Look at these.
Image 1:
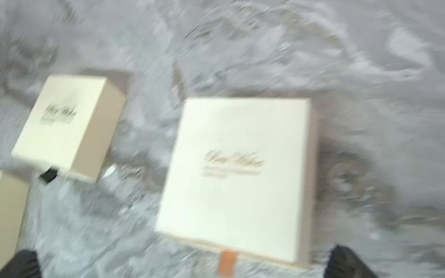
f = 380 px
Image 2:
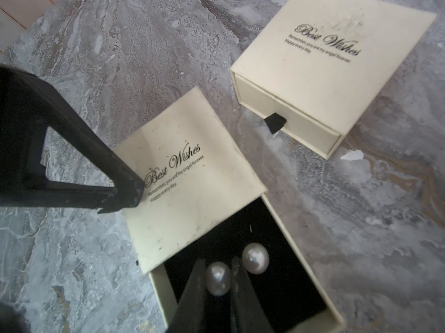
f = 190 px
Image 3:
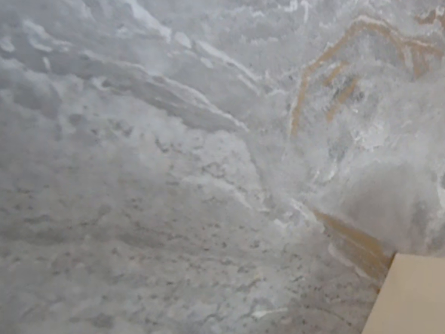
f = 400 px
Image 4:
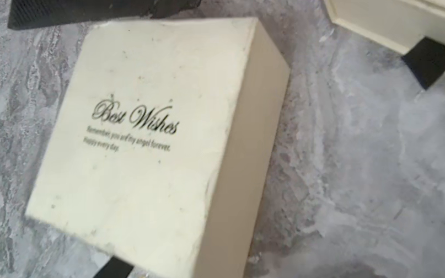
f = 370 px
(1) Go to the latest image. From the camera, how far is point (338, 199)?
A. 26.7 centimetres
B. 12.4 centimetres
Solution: B.
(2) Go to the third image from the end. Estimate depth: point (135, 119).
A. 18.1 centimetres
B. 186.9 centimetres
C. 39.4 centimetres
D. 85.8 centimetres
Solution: A.
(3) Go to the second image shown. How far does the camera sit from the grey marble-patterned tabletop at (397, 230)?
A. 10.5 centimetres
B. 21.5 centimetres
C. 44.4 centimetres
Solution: A.
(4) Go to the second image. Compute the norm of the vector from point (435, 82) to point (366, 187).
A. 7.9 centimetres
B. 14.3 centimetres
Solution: A.
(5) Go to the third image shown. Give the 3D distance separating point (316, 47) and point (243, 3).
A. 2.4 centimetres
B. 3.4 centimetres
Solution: A.
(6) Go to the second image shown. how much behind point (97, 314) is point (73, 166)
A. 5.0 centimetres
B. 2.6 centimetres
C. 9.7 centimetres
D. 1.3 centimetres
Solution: A.
